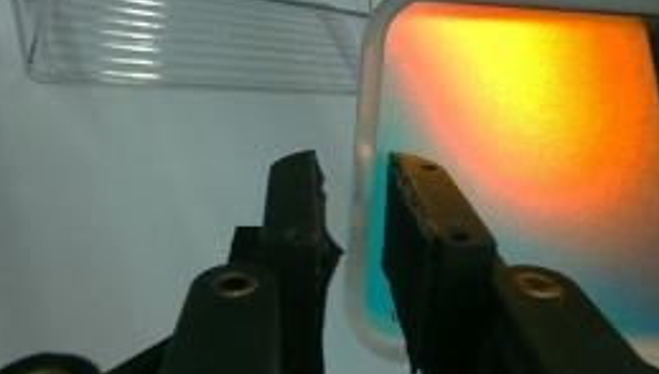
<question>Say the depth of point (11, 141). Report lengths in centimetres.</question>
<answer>24.1 centimetres</answer>
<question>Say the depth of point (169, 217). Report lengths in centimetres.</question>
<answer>26.5 centimetres</answer>
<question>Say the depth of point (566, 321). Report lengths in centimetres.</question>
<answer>6.5 centimetres</answer>
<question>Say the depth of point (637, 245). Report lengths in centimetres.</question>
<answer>12.7 centimetres</answer>
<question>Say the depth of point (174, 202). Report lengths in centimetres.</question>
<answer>27.0 centimetres</answer>
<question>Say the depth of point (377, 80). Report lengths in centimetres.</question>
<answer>11.9 centimetres</answer>
